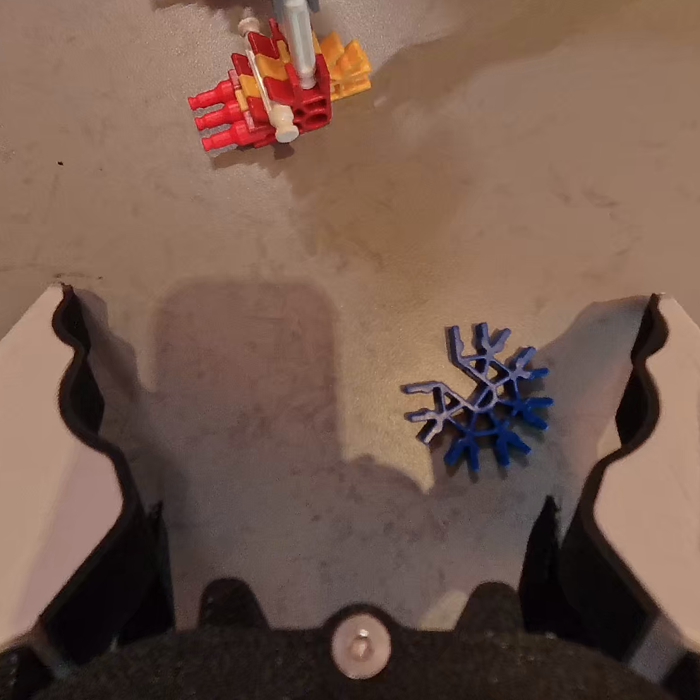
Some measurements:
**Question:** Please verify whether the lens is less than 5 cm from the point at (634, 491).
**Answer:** no

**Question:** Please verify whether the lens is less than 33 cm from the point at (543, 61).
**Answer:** yes

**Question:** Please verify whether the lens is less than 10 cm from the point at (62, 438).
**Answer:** yes

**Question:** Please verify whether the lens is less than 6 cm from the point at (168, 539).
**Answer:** no

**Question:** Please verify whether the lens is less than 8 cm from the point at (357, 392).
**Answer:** no

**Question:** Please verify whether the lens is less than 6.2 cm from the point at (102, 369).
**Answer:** no

